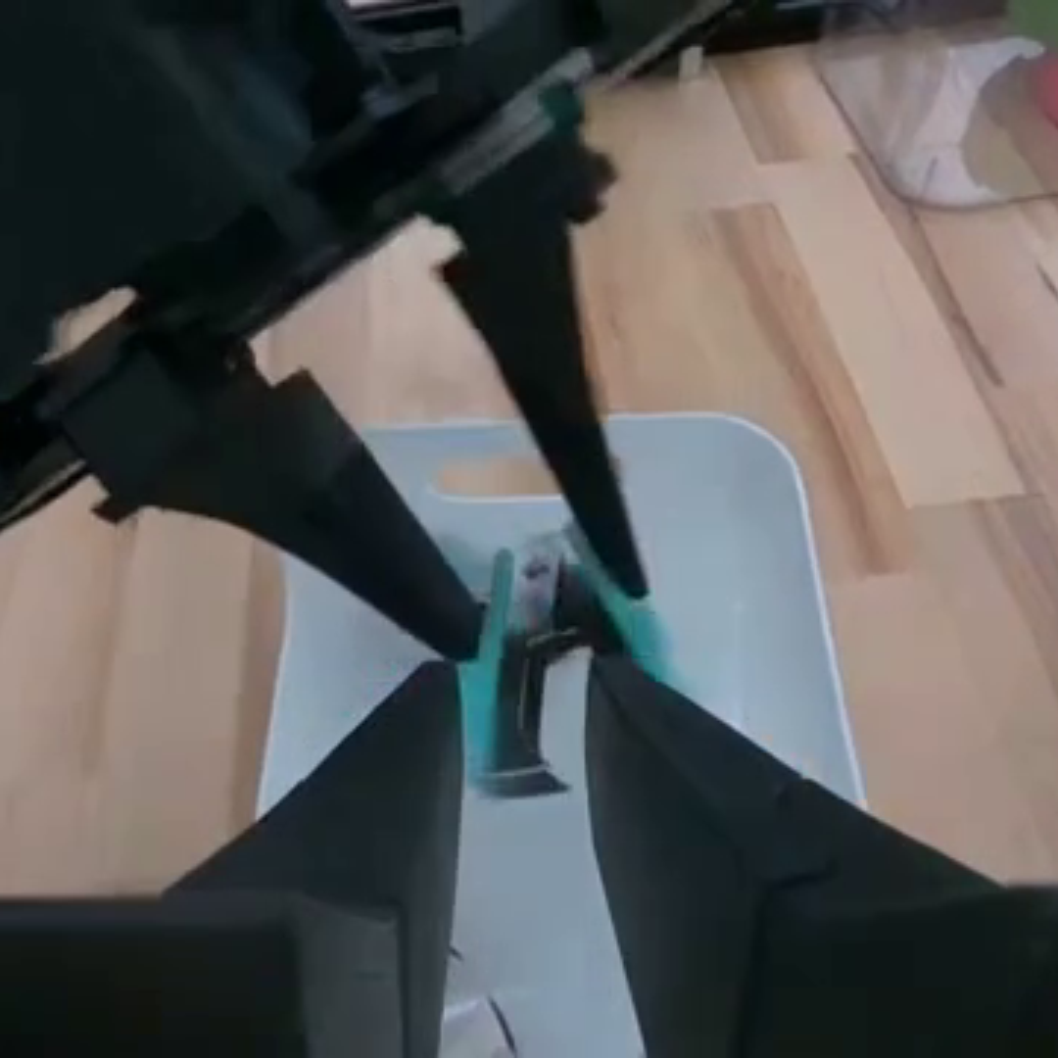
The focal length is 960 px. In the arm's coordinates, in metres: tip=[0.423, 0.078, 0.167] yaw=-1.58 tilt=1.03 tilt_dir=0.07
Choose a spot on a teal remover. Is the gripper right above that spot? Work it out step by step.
Teal remover: pixel (624, 618)
Going straight down, the gripper lands at: (565, 1018)
Offset right in the image ~ 0.019 m
Offset up in the image ~ 0.051 m
Image right, in the arm's axes = (cos(yaw), sin(yaw)) = (cos(-1.58), sin(-1.58)) = (-0.009, -1.000)
Image up, in the arm's axes = (-sin(yaw), cos(yaw)) = (1.000, -0.009)
Move = offset right * image right + offset up * image up = 0.019 * (-0.009, -1.000) + 0.051 * (1.000, -0.009) = (0.051, -0.019) m
New position = tip + move = (0.423, 0.078) + (0.051, -0.019) = (0.474, 0.059) m
Length of the move = sqrt(0.051**2 + (-0.019)**2) = 0.054 m
Lined up (within 0.02 m)? 0.054 >= 0.02, so no
